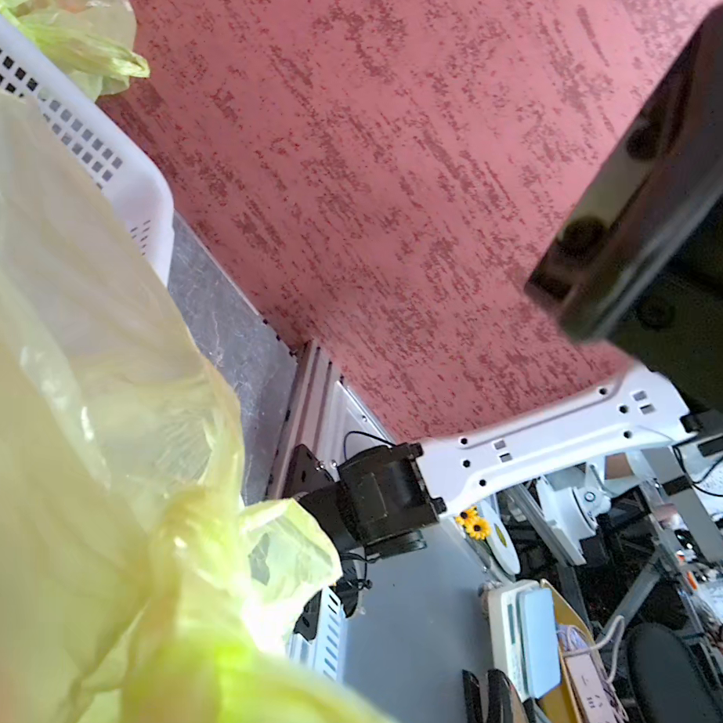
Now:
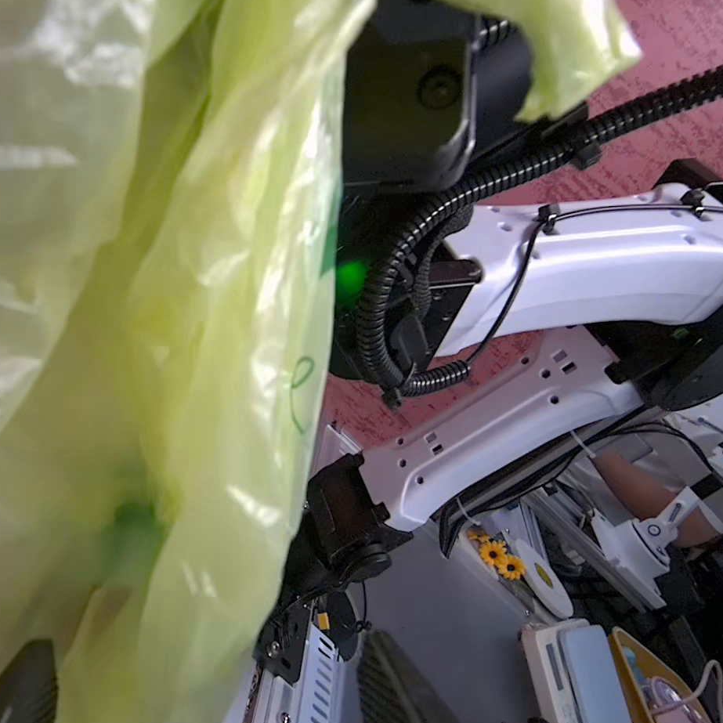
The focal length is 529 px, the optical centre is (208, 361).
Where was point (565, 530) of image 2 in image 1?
[515, 492]
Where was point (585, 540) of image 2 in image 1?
[530, 502]
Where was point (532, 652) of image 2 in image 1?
[494, 610]
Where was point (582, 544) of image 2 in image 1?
[527, 505]
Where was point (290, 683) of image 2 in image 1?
[311, 639]
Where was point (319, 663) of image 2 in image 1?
[330, 615]
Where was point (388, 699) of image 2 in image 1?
on the gripper
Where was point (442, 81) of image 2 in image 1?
moved
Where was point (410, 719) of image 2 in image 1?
on the gripper
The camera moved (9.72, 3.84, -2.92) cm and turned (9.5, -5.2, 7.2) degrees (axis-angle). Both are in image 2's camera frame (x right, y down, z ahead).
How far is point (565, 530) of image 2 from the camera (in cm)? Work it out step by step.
In image 1: (515, 492)
Lens distortion: small, but non-square pixels can throw off triangulation
Estimated depth ≈ 113.0 cm
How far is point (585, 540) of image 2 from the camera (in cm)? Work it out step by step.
In image 1: (530, 502)
Lens distortion: small, but non-square pixels can throw off triangulation
Estimated depth ≈ 113.0 cm
